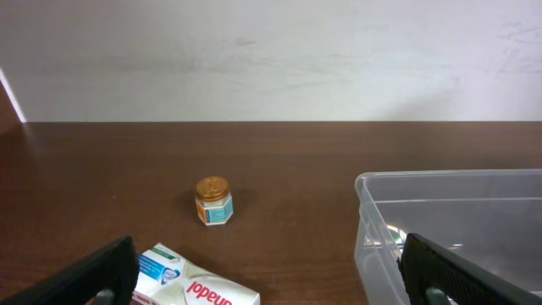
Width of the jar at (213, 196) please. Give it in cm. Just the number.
4.3
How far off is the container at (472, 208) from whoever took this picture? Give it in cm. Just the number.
28.8
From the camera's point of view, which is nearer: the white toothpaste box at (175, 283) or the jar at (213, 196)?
white toothpaste box
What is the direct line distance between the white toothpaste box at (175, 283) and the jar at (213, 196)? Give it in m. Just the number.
0.107
